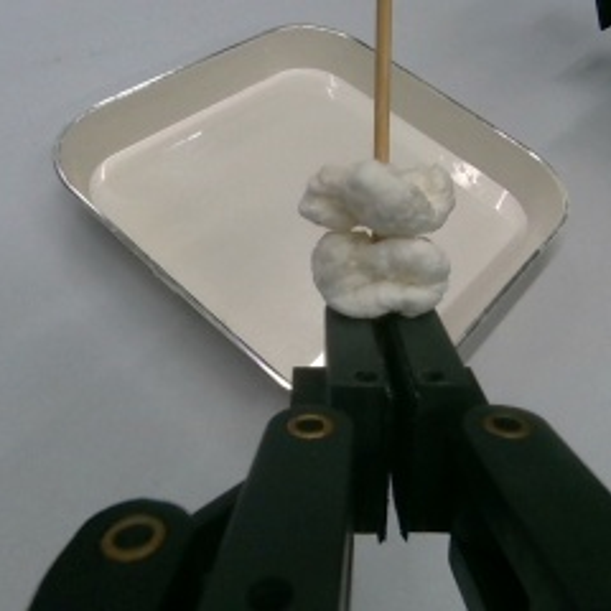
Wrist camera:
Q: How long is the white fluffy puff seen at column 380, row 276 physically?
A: 2.4 centimetres
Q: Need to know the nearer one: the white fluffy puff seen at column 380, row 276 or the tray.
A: The white fluffy puff
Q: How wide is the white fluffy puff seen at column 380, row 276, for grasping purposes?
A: 1.3 centimetres
